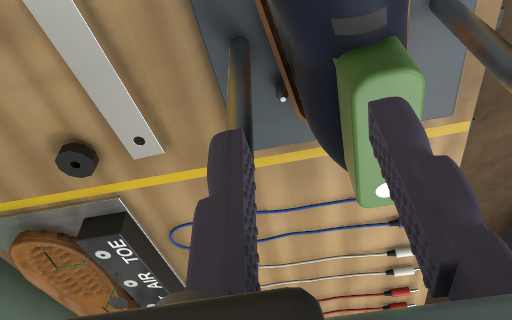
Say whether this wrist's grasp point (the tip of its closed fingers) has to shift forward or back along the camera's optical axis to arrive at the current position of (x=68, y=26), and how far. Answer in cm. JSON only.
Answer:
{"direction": "forward", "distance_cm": 11.6}

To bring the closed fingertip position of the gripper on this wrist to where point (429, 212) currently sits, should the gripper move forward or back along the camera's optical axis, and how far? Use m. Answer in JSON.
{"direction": "back", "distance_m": 0.041}

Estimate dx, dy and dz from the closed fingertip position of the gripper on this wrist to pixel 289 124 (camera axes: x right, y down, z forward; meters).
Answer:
(0.029, -0.024, 0.176)

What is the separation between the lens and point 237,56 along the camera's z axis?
0.723 ft

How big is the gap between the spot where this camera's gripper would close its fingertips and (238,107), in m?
0.067

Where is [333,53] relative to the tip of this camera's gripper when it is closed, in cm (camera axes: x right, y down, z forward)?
(3.5, -4.0, 3.4)

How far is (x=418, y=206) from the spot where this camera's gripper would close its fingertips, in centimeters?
5.7

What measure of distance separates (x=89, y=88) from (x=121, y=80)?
0.026 metres

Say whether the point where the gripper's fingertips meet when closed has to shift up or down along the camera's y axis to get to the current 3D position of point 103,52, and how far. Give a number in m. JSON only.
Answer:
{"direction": "up", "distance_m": 0.070}

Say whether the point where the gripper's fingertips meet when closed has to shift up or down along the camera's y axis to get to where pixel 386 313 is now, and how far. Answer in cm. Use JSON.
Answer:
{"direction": "down", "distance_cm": 2.8}

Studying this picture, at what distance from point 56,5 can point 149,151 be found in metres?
0.130

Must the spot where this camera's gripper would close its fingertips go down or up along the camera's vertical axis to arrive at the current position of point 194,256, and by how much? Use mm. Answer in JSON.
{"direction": "down", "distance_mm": 27}

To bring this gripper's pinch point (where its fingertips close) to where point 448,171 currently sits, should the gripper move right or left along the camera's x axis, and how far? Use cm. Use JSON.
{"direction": "right", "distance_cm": 4.6}

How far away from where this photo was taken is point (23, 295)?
47.7cm

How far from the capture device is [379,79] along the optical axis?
13.0 centimetres

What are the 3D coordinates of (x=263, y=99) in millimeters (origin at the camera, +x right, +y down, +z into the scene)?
(6, -47, 277)

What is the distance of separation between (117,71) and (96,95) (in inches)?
1.09

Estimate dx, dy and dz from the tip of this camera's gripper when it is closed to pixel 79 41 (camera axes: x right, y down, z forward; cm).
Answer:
(-11.8, -7.5, 12.4)

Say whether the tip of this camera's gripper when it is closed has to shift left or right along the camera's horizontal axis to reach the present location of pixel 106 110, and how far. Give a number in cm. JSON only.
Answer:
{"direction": "left", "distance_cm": 11.6}

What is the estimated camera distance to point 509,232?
183.1 cm
